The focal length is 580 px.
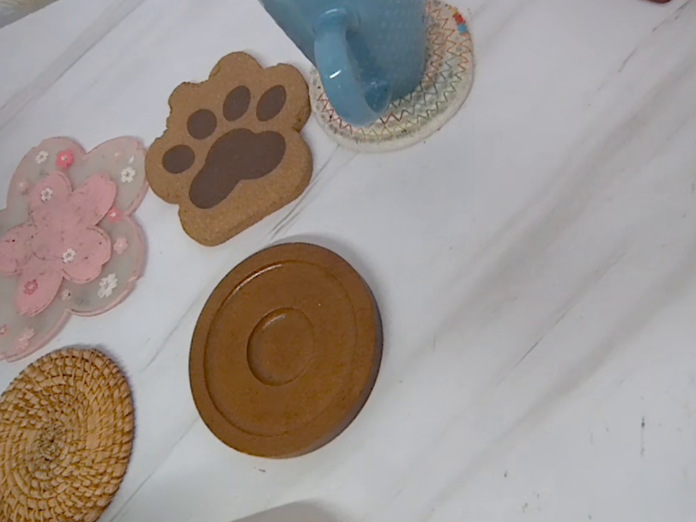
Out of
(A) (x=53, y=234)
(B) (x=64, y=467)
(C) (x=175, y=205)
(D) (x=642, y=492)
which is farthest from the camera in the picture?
(A) (x=53, y=234)

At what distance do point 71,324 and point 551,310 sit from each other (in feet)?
0.966

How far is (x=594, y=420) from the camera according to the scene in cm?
24.5

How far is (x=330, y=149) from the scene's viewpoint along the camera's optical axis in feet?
1.178

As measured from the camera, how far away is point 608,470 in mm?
235

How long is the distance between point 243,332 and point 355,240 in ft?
0.255

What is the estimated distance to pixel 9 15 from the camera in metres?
0.577

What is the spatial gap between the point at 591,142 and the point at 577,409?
0.433 ft

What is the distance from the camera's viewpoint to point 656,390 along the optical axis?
0.238m

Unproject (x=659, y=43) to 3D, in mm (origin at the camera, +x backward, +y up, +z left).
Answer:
(-296, 109, -168)

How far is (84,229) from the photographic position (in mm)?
410

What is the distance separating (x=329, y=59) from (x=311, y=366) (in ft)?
0.458

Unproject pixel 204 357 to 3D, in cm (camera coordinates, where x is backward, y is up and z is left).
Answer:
(-32.8, -5.0, 7.6)

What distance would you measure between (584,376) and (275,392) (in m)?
0.155

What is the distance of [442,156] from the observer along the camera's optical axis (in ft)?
1.068

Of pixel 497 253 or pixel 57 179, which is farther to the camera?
pixel 57 179

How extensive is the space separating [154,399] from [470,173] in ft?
0.705

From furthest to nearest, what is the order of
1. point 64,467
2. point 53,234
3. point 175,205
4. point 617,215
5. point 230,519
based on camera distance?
point 53,234
point 175,205
point 64,467
point 230,519
point 617,215

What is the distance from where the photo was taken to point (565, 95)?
1.011ft

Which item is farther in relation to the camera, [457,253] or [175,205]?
[175,205]

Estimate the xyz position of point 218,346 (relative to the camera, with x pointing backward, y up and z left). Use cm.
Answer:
(-32.8, -4.5, 6.9)

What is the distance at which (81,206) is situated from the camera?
1.377ft

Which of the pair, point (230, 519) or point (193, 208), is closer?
point (230, 519)
